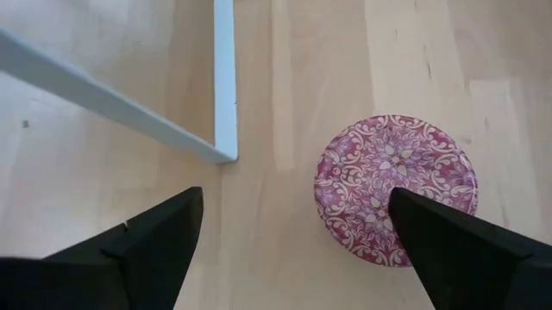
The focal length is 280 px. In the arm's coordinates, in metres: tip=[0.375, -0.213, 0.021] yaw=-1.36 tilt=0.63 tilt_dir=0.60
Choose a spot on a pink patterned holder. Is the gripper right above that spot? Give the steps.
Pink patterned holder: at (392, 151)
Going straight down, the gripper lands at: (313, 205)
Offset right in the image ~ 0.036 m
Offset up in the image ~ 0.021 m
Image right, in the arm's axes = (cos(yaw), sin(yaw)) = (cos(-1.36), sin(-1.36)) = (0.209, -0.978)
Image up, in the arm's axes = (-sin(yaw), cos(yaw)) = (0.978, 0.209)
Move = offset right * image right + offset up * image up = 0.036 * (0.209, -0.978) + 0.021 * (0.978, 0.209) = (0.028, -0.031) m
Target = tip + move = (0.375, -0.213) + (0.028, -0.031) = (0.403, -0.244) m
Distance to move = sqrt(0.028**2 + (-0.031)**2) = 0.042 m
Lined up (within 0.02 m)? 0.042 >= 0.02, so no
